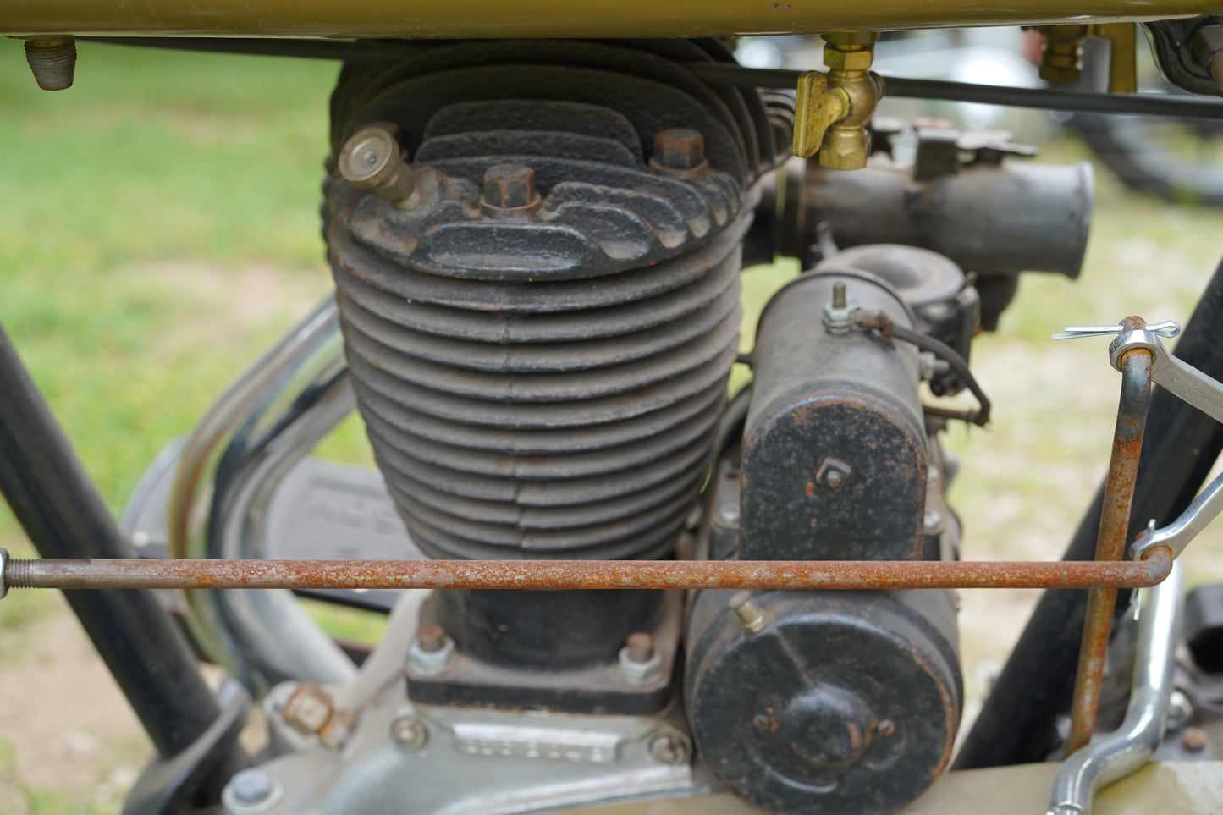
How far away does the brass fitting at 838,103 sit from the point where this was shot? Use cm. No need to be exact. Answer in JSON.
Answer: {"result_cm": 54}
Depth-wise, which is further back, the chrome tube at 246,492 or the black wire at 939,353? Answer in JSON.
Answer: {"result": "chrome tube"}
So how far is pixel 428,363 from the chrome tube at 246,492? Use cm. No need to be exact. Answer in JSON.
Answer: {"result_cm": 23}
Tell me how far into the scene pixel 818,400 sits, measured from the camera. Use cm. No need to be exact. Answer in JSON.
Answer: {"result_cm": 56}
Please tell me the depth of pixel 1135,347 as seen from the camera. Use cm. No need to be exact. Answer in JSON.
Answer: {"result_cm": 52}
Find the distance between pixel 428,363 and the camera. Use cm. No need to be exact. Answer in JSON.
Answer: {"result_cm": 59}
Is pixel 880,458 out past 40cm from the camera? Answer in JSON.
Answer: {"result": true}
